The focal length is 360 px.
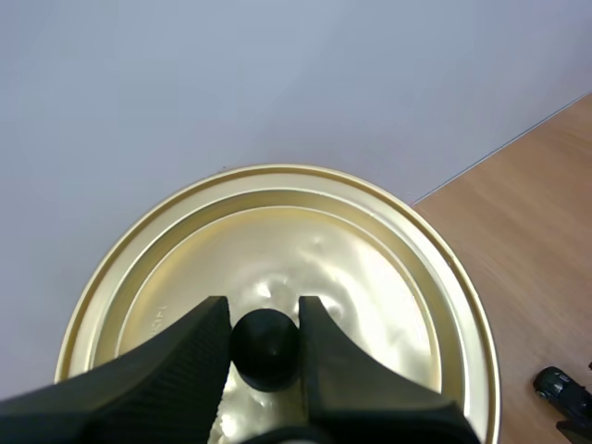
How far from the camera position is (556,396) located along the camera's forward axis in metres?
0.295

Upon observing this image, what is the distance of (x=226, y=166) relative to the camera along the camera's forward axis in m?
0.234

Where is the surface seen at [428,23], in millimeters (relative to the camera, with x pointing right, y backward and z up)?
(88, -249, 138)

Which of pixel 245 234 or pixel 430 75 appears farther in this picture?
pixel 430 75

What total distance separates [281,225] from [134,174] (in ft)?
0.301

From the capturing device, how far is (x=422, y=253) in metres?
0.154

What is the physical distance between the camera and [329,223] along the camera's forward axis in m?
0.168

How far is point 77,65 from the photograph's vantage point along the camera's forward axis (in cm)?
14.5

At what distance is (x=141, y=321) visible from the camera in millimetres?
157

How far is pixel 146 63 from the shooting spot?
0.161 metres

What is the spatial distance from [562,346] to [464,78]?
266 mm

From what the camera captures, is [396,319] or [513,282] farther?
[513,282]

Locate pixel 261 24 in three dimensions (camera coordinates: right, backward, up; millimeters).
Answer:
(-21, -180, 99)

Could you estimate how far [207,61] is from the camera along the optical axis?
0.177m

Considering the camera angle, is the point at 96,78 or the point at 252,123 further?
the point at 252,123

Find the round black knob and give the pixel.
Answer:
(265, 348)

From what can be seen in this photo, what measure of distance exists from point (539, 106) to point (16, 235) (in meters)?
0.557

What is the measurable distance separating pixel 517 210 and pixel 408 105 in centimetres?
22.4
